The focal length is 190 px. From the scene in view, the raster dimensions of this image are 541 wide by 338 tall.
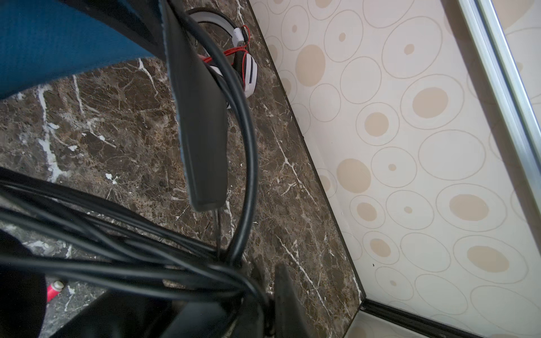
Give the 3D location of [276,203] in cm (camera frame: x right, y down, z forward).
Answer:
(1.8, 9.1, 50.7)

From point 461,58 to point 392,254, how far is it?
47.7 cm

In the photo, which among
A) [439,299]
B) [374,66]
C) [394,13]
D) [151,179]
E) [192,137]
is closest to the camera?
[192,137]

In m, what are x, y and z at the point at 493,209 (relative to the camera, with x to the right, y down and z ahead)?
(0.442, 0.080, 0.375)

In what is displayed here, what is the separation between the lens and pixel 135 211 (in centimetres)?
33.1

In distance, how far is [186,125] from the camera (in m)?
0.08

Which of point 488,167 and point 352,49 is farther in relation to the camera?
point 352,49

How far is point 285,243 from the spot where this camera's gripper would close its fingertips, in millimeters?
427

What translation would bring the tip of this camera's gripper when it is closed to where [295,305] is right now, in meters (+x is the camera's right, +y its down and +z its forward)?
(0.010, -0.004, -0.027)

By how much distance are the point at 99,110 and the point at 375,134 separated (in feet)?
1.96

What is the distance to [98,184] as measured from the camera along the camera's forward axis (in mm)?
310

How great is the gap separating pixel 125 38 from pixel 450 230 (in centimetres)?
63.2

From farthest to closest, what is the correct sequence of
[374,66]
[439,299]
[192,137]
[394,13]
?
[439,299] → [374,66] → [394,13] → [192,137]

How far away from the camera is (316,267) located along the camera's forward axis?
21.24 inches

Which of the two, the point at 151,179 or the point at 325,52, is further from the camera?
the point at 325,52

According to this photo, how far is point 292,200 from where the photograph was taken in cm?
54.0

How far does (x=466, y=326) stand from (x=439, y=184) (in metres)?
0.35

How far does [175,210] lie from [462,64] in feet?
1.94

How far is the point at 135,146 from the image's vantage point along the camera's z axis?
1.151 feet

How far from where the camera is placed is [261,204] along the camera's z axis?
480 mm

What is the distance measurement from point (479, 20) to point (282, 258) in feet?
1.83

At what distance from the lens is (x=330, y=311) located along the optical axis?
1.752ft

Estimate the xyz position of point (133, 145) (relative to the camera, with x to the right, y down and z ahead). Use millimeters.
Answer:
(-251, -37, 349)

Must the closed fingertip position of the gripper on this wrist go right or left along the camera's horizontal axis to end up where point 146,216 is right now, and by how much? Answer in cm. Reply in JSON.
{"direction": "left", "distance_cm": 22.0}

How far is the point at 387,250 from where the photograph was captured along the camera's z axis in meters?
0.56

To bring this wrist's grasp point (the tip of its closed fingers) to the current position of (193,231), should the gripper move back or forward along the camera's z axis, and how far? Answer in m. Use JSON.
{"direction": "forward", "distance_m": 0.282}

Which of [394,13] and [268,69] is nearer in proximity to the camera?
[394,13]
